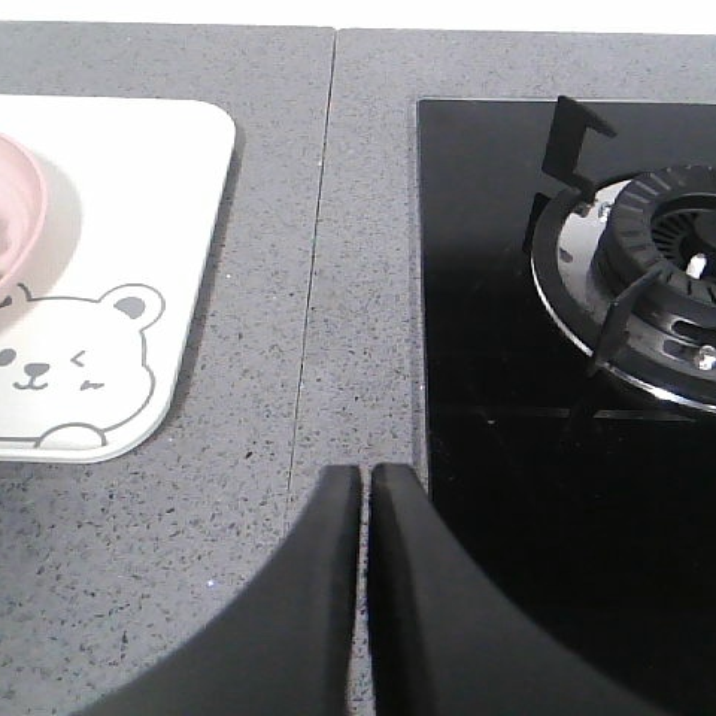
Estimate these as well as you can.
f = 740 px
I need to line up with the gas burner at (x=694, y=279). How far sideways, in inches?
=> It comes to 6.0 inches right.
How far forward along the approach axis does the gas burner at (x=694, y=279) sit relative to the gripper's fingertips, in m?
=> About 0.226 meters along the axis.
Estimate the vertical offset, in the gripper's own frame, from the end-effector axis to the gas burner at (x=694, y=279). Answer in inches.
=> Go 1.1 inches down.
